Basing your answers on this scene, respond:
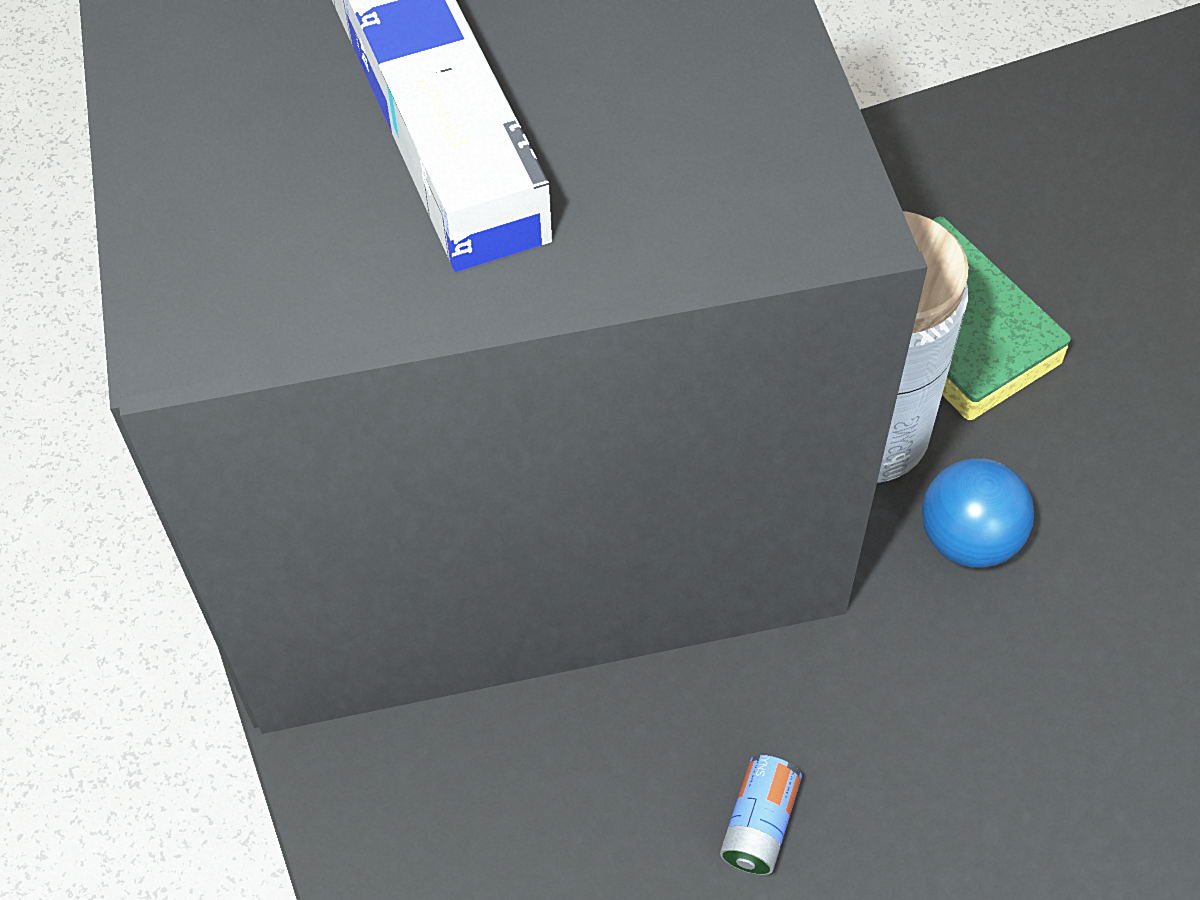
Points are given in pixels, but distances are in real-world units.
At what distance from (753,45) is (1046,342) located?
318 millimetres

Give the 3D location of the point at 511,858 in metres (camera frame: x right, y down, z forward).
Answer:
(-0.042, 0.195, 0.811)

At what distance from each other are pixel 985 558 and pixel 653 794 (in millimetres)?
207

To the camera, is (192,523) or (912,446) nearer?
(192,523)

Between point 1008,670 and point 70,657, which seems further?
point 70,657

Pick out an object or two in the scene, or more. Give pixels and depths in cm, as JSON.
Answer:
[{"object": "ball", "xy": [978, 512], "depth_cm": 85.1}]

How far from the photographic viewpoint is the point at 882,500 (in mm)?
917

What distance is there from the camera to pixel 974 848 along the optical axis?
0.81m

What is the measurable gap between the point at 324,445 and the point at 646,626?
24.6 cm

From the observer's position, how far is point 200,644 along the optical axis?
1.54 metres

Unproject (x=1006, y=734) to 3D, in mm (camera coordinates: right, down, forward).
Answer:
(202, 141, 842)

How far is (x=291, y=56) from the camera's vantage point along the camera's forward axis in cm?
70.8

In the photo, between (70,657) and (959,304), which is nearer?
(959,304)

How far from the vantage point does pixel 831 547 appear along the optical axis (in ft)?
2.67

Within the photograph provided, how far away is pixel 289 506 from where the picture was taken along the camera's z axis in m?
0.68

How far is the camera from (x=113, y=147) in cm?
68.1

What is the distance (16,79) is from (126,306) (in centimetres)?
144.0

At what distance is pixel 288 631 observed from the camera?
2.517 ft
